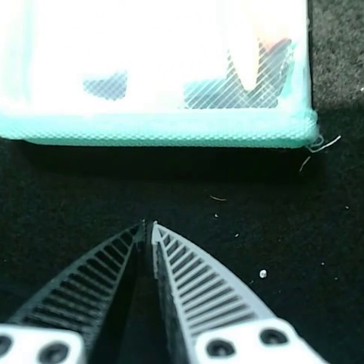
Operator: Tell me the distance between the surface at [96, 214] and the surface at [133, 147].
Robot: The straight-line distance between the surface at [96, 214] and the surface at [133, 147] is 3.2 cm.
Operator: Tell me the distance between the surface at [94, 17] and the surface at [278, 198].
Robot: The straight-line distance between the surface at [94, 17] and the surface at [278, 198] is 10.9 cm.
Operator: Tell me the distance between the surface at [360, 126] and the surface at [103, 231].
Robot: The straight-line distance between the surface at [360, 126] and the surface at [103, 231] is 11.1 cm.
